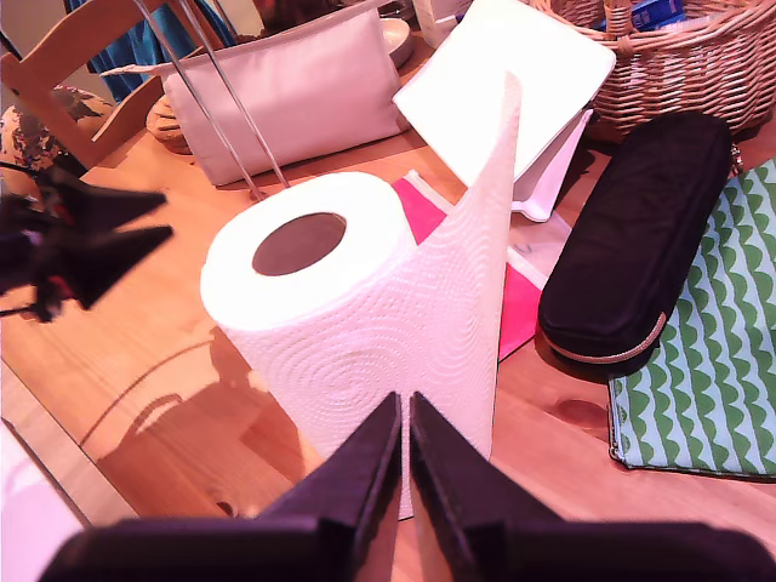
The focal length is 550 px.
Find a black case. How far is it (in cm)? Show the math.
Pixel: (643, 244)
Edges: (581, 212), (690, 264)
Size in pixels = √((690 − 581)² + (264 − 212)²) = 121 px
Actual size ≈ 9.0 cm
Distance = focal length × actual size ÷ size in pixels = 550 × 9.0 ÷ 121 = 40.9 cm
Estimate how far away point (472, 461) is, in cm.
9.5
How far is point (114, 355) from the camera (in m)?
0.552
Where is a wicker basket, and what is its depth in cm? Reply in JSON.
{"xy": [679, 61], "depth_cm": 43.1}
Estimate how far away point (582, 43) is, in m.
0.448
